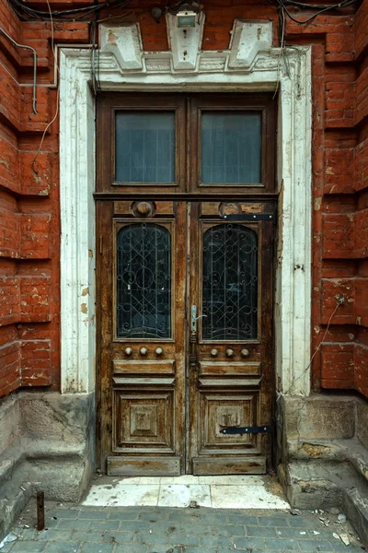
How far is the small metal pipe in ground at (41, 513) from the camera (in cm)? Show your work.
Opposite edges: (40, 490), (40, 530)
Real size ≈ 28.9 cm
Apparent size = 530 - 490 = 40 px
Focal length ≈ 390 px
Distance from the camera = focal length · real size / apparent size = 390 · 28.9 / 40 = 281.8 cm
